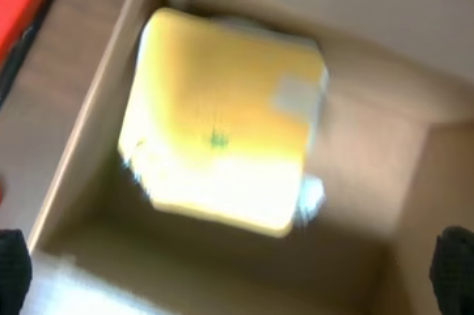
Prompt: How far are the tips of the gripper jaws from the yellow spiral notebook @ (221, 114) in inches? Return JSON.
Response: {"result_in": 3.7}

